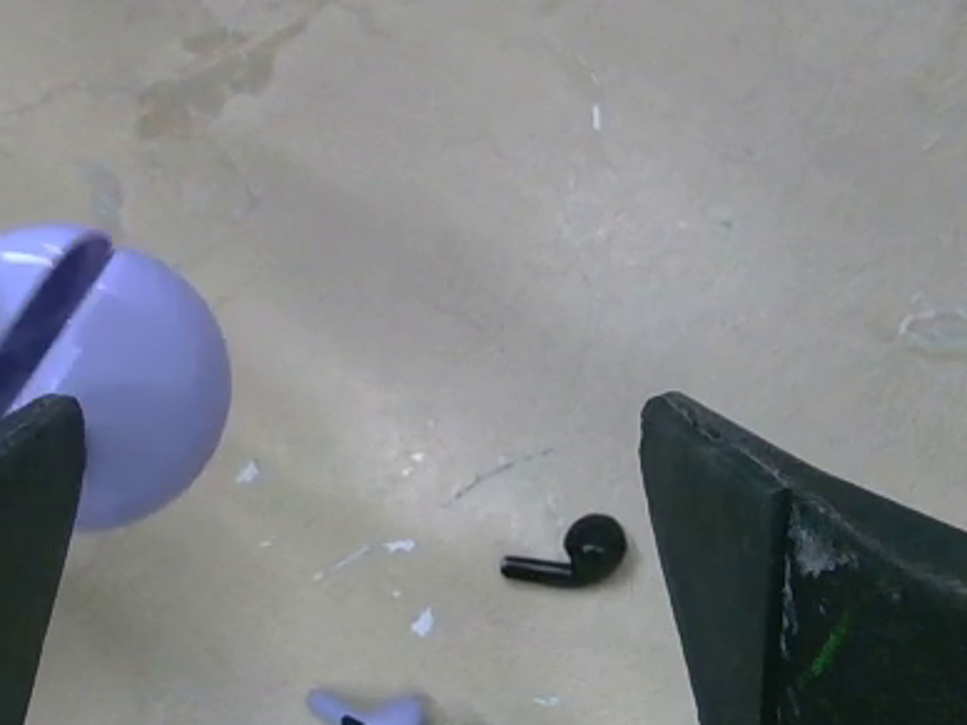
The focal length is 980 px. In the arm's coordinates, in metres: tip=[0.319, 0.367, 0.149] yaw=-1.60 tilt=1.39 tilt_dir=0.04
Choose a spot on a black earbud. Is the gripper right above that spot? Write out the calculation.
Black earbud: at (596, 546)
Spot straight below the gripper: (537, 578)
Offset right in the image ≈ 0.016 m
Offset up in the image ≈ 0.005 m
Image right, in the arm's axes = (cos(yaw), sin(yaw)) = (cos(-1.60), sin(-1.60)) = (-0.029, -1.000)
Image up, in the arm's axes = (-sin(yaw), cos(yaw)) = (1.000, -0.029)
Move = offset right × image right + offset up × image up = 0.016 × (-0.029, -1.000) + 0.005 × (1.000, -0.029) = (0.005, -0.016) m
Goal = tip + move = (0.319, 0.367) + (0.005, -0.016) = (0.324, 0.351) m
Distance to move = √(0.005² + (-0.016)²) = 0.017 m
Lined up (within 0.02 m)? 0.017 < 0.02, so yes
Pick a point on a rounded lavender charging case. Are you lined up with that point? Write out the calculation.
Rounded lavender charging case: at (88, 322)
Spot straight below the gripper: (537, 578)
Offset right in the image ≈ -0.040 m
Offset up in the image ≈ 0.016 m
Image right, in the arm's axes = (cos(yaw), sin(yaw)) = (cos(-1.60), sin(-1.60)) = (-0.029, -1.000)
Image up, in the arm's axes = (-sin(yaw), cos(yaw)) = (1.000, -0.029)
Move = offset right × image right + offset up × image up = -0.040 × (-0.029, -1.000) + 0.016 × (1.000, -0.029) = (0.017, 0.040) m
Goal = tip + move = (0.319, 0.367) + (0.017, 0.040) = (0.336, 0.407) m
Distance to move = √(0.017² + 0.040²) = 0.043 m
Lined up (within 0.02 m)? 0.043 ≥ 0.02, so no
